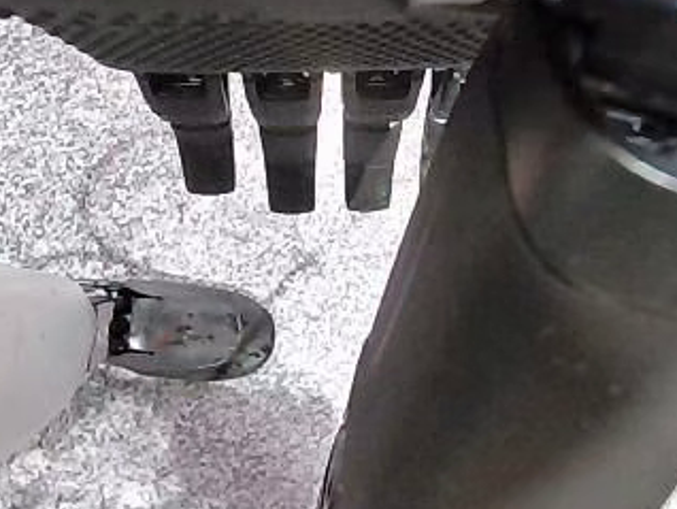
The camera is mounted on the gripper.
In camera coordinates, the spot at (671,471) has a depth of 6cm.
In camera coordinates, the spot at (358,28) has a depth of 8cm.
In camera coordinates, the spot at (254,320) has a depth of 48cm.
In camera coordinates, the spot at (509,439) has a depth of 6cm.
In camera coordinates, the spot at (352,239) has a depth of 52cm.
In camera coordinates, the spot at (30,214) has a depth of 46cm.
Measured from the camera, the spot at (222,254) is 49cm away.
